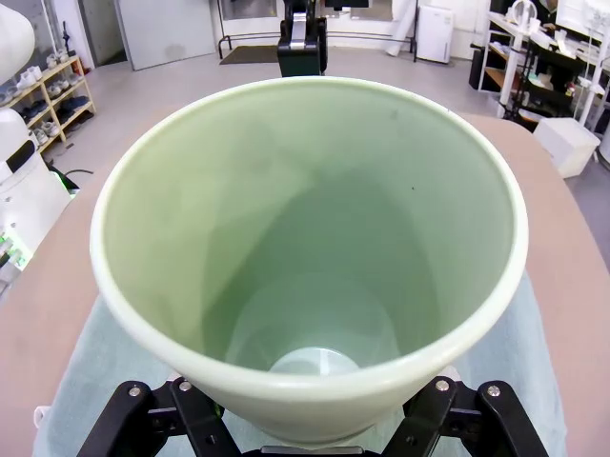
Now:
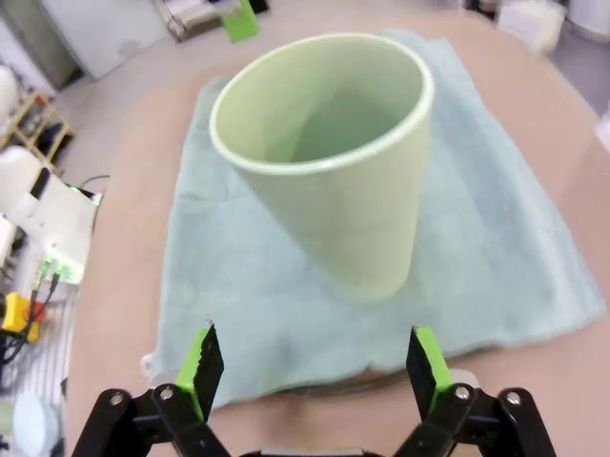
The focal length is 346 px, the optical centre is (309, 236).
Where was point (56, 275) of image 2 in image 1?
[6, 255]
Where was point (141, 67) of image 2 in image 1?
[180, 73]
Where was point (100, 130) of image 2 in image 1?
[119, 120]
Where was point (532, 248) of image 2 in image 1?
hidden
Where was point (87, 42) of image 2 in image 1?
[139, 29]
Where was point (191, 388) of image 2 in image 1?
on the gripper
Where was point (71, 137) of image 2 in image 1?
[90, 114]
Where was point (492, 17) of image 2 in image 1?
[531, 130]
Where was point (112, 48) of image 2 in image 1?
[161, 45]
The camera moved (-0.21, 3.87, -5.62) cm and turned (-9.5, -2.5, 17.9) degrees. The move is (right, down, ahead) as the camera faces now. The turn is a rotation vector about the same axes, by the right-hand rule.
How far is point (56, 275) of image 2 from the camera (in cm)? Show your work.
Same point in image 1: (6, 255)
Lens distortion: too large to triangulate
Depth by eye ~ 50.9 cm
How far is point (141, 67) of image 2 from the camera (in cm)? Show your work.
Same point in image 1: (180, 73)
Lens distortion: too large to triangulate
Depth by eye ~ 293.6 cm
